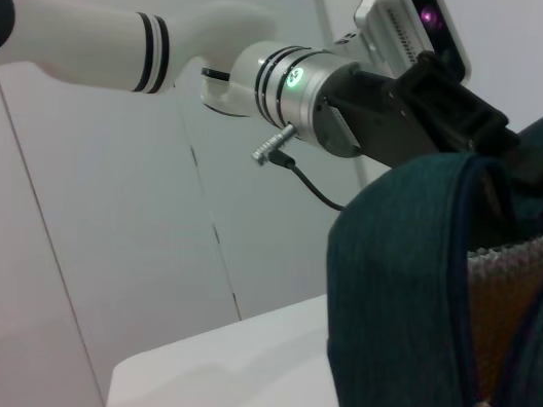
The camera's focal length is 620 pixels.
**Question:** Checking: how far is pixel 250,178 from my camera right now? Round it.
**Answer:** 5 ft

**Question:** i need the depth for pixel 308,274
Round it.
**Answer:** 5 ft

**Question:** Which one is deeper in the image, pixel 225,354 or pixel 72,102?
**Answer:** Pixel 72,102

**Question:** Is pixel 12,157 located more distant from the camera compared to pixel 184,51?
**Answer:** Yep

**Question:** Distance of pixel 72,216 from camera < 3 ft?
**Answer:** Nope

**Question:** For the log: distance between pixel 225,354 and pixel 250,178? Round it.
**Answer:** 3 ft

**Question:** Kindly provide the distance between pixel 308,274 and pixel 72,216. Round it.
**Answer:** 2 ft

